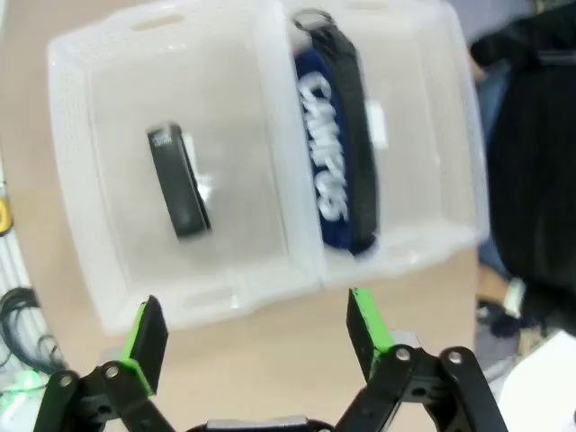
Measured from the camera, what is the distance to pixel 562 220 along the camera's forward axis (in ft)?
1.06

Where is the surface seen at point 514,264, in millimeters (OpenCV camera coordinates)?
(373, 68, 448)

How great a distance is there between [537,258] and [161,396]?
56.7 centimetres

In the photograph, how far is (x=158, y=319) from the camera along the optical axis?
129 millimetres

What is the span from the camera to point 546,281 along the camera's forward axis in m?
0.39

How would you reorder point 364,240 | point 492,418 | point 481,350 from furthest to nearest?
point 481,350 > point 364,240 > point 492,418

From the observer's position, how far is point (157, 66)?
0.30 meters

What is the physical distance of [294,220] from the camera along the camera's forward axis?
318mm

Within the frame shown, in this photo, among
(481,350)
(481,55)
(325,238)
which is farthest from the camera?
(481,350)

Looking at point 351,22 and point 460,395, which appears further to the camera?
point 351,22

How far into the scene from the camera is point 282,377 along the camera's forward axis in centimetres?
39.5

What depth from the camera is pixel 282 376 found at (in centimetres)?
39.4

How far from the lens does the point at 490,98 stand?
0.44m

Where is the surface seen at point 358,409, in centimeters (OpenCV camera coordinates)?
(1.9, 4.9, 7.5)

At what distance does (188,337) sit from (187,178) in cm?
19.1

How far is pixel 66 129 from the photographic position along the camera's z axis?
0.24 metres

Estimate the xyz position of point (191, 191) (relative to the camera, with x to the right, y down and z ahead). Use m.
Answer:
(-0.088, -0.029, 0.288)

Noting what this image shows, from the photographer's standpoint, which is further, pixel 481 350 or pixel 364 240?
pixel 481 350

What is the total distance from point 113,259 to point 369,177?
0.27 meters

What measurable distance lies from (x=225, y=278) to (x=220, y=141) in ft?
0.47

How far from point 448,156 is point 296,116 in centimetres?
20.9

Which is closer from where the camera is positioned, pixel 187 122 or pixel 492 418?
pixel 492 418

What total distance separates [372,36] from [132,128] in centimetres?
29.2
